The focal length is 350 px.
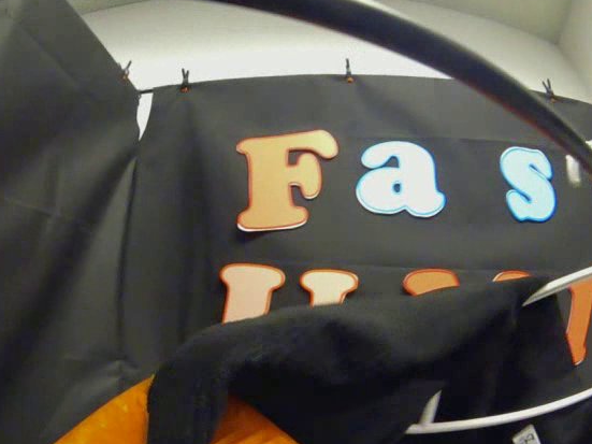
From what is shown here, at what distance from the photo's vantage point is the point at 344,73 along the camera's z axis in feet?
3.457

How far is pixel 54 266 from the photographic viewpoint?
2.054ft

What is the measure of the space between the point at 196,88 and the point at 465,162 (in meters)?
0.928

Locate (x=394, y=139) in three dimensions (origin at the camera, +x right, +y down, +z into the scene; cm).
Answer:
(28.8, -24.9, 90.8)

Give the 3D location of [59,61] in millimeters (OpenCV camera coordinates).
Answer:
(-532, -459, 602)

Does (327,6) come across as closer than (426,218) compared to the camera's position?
Yes

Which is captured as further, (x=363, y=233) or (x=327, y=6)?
(x=363, y=233)

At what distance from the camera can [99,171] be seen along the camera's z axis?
31.77 inches

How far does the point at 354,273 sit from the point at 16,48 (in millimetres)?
945

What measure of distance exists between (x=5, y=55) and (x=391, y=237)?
3.181 ft

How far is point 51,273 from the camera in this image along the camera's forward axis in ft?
2.013

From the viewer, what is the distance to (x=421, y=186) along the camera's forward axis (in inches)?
32.91

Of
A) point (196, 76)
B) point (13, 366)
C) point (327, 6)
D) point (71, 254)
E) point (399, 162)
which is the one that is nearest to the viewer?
point (327, 6)

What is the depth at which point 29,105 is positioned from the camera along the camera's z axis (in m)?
0.524

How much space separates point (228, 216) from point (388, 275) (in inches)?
17.56

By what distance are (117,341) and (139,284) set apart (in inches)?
7.76

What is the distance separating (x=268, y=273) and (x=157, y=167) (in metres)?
0.521

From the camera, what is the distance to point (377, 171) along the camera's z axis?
0.876m

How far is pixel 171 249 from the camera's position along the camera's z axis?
926 millimetres

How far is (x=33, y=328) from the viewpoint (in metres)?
0.549

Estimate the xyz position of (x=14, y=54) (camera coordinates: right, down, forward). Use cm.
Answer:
(-53.5, -41.1, 44.7)

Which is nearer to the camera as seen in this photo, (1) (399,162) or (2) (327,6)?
(2) (327,6)

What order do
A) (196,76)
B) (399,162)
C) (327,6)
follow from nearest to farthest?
1. (327,6)
2. (399,162)
3. (196,76)
